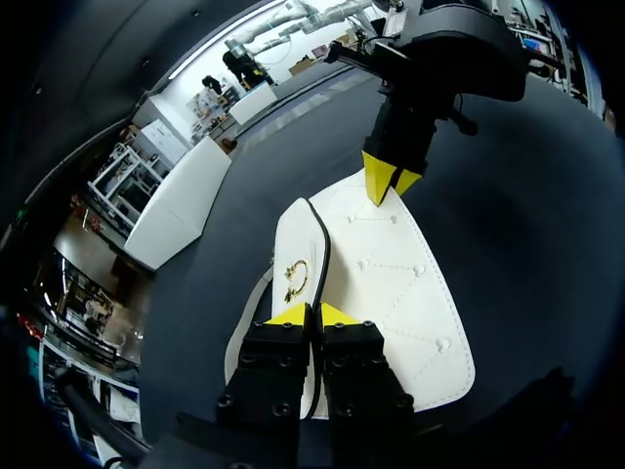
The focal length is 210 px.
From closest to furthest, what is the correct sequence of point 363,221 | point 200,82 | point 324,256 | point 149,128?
point 324,256 → point 363,221 → point 149,128 → point 200,82

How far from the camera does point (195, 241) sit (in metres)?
0.462

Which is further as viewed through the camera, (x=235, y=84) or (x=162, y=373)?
(x=235, y=84)

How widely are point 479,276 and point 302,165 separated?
0.348 meters

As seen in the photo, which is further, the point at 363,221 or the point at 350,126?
the point at 350,126

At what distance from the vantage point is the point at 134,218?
213.3 cm

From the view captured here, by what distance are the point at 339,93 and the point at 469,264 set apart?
683 mm

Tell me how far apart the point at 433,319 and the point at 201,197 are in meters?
0.564

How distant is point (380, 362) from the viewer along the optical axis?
0.209 ft

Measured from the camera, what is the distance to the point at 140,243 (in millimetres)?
448

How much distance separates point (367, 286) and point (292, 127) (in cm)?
58.7

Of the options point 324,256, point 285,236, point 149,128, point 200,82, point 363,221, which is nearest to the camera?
point 324,256

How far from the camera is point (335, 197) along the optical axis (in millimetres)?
196

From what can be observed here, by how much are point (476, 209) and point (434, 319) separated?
0.142 m

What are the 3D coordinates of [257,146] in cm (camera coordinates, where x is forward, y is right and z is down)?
(65.5, -19.0, -30.0)

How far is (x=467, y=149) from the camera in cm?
20.3

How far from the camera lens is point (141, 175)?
8.800ft

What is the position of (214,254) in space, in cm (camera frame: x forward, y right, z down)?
(37.2, -19.1, 4.3)

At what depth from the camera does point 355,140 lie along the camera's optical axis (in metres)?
0.346

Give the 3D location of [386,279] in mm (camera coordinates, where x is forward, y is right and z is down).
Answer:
(122, 47, 30)

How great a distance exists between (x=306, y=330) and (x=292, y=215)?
0.135 meters

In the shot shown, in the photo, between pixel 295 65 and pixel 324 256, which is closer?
pixel 324 256

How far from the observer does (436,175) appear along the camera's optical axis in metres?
0.212
